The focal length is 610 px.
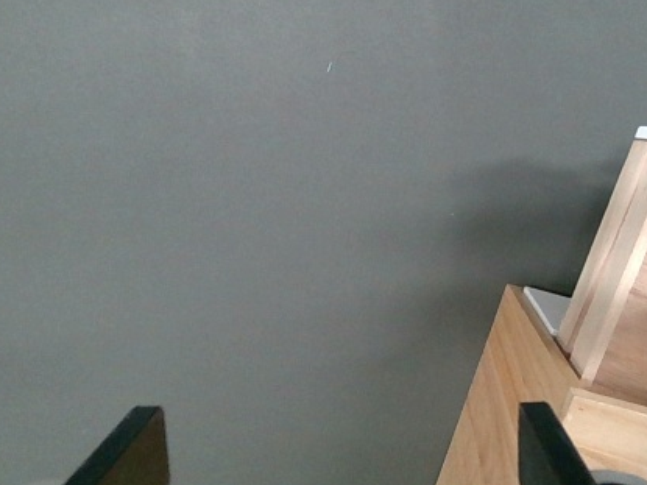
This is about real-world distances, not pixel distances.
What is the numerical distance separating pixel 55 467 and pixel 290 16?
19.95 inches

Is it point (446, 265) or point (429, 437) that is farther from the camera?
point (429, 437)

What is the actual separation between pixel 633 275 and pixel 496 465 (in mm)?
185

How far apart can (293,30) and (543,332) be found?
320 millimetres

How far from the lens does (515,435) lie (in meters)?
0.427

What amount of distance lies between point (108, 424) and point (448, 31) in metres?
0.500

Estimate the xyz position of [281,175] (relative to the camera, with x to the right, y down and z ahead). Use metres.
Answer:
(-0.037, -0.060, 0.546)

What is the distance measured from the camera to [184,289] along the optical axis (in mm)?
585

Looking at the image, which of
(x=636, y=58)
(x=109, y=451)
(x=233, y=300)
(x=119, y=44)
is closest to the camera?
(x=109, y=451)

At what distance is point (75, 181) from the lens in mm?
568

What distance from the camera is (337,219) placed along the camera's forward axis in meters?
0.551

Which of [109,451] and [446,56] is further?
[446,56]

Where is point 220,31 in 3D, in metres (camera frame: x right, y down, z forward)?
(-0.087, -0.180, 0.519)

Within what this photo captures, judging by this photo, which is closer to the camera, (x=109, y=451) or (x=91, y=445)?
(x=109, y=451)

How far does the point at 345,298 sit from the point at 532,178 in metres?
0.204

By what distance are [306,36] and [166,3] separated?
122mm

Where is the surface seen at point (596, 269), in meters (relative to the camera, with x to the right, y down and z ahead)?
(0.188, 0.019, 0.400)

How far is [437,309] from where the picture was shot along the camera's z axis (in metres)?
0.564

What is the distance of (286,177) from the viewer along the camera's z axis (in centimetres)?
54.6

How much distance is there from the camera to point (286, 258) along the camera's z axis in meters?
0.567

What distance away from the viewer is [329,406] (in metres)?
0.603

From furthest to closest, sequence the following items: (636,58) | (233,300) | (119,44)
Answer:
(233,300), (119,44), (636,58)

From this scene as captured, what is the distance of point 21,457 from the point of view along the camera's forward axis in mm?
654
